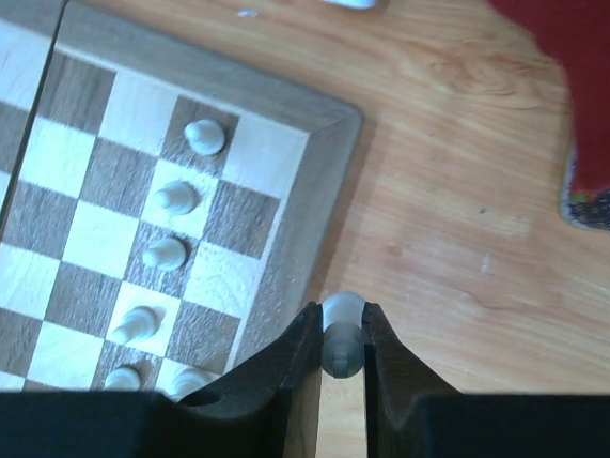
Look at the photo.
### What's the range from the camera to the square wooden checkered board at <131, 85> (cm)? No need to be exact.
It's 21 cm away.

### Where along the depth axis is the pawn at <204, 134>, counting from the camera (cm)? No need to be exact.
I'd estimate 21 cm.

